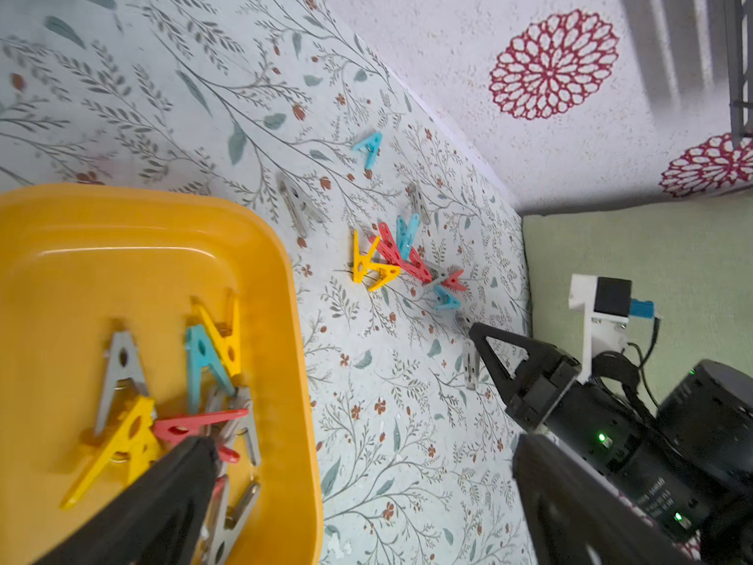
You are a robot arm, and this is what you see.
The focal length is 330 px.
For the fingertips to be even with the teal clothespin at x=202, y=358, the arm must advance 119 mm.
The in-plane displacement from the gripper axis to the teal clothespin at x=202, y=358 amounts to 119 mm to the left and 73 mm down.
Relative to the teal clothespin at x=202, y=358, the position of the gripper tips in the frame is lower.
